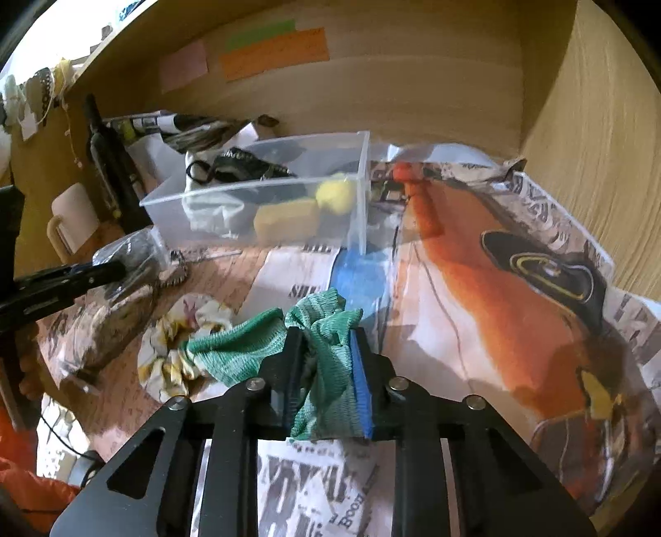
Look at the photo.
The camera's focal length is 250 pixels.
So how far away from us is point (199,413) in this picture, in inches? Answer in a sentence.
Point (199,413) is at a depth of 2.6 inches.
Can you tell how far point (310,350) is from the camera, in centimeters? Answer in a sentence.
In this image, the depth of point (310,350) is roughly 11.4 centimeters.
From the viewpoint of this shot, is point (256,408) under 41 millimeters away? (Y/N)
N
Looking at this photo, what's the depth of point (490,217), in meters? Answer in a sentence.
From the lens, point (490,217) is about 0.250 meters away.
